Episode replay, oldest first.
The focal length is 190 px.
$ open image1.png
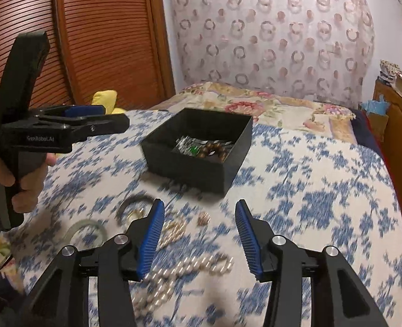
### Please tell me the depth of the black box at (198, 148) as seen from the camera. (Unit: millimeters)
302

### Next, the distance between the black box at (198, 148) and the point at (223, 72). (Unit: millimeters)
2000

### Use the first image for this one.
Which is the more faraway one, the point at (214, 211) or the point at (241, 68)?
point at (241, 68)

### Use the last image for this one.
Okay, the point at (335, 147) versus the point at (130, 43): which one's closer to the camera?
point at (335, 147)

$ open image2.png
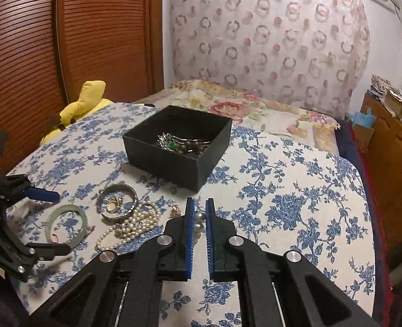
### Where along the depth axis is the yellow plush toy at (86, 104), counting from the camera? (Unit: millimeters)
607

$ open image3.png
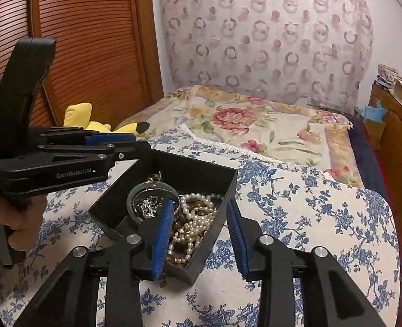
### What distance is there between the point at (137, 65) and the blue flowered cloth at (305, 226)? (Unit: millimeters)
1300

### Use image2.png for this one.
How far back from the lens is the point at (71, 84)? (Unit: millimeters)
719

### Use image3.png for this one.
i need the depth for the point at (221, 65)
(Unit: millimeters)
1824

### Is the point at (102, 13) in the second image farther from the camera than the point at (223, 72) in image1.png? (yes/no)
No.

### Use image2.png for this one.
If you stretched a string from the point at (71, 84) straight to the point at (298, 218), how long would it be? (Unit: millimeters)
1055

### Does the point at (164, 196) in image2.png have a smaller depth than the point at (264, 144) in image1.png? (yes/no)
Yes.

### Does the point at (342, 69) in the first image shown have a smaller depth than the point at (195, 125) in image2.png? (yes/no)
No.

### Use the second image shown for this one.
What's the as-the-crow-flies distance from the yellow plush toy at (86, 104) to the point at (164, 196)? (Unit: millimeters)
610

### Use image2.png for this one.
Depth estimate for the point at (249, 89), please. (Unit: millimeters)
1970

